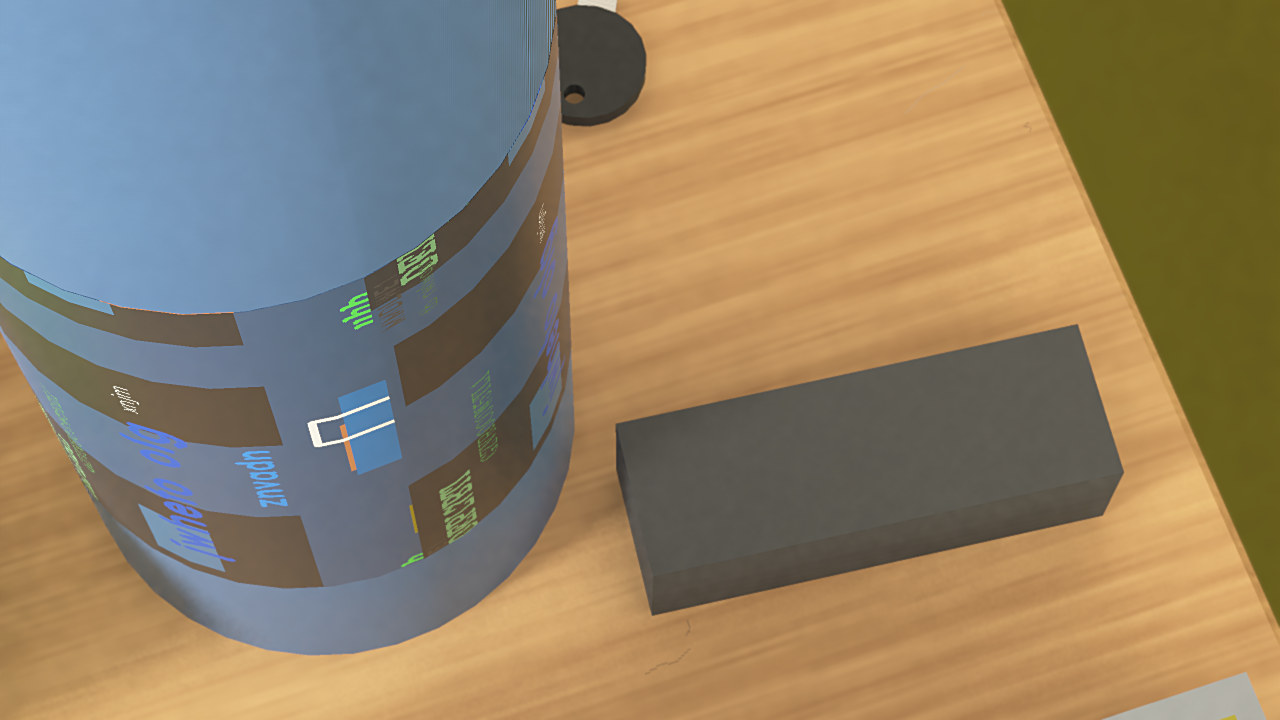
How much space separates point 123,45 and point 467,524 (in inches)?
7.22

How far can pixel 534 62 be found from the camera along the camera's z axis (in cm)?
35.4

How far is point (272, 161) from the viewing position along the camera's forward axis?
0.316 m

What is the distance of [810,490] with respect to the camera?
1.583ft

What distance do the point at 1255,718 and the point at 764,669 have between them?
0.085m

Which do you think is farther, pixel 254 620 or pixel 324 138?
pixel 254 620

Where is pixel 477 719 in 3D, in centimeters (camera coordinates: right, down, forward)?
(-2.8, 6.2, 49.1)

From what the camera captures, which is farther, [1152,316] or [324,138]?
[1152,316]

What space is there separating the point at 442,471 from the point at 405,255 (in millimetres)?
81

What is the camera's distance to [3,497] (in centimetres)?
50.6

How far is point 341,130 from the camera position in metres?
0.316

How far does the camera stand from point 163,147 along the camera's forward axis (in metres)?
0.308

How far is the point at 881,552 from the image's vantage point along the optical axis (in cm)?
49.5

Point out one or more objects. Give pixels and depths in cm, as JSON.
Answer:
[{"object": "key", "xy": [598, 62], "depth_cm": 53.4}]

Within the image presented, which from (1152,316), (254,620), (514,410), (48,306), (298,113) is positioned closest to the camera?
(298,113)

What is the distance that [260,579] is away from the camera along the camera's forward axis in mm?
455

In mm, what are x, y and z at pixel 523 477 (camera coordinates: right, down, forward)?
(-19, 19, 467)

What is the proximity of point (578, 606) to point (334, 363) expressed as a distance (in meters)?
0.136
